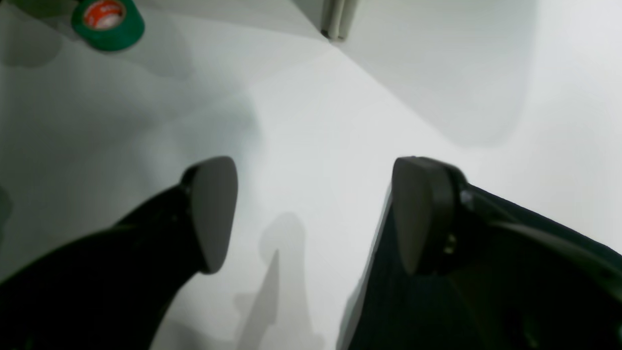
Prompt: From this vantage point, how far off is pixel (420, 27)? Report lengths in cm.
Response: about 27.6 centimeters

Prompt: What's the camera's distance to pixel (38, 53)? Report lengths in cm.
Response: about 27.0 centimeters

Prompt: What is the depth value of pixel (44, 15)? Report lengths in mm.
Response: about 285 millimeters

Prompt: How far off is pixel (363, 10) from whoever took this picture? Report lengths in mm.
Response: about 284 millimeters

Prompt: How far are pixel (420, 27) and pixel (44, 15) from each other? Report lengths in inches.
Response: about 15.3 inches

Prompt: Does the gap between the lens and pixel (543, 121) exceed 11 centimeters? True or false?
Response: true

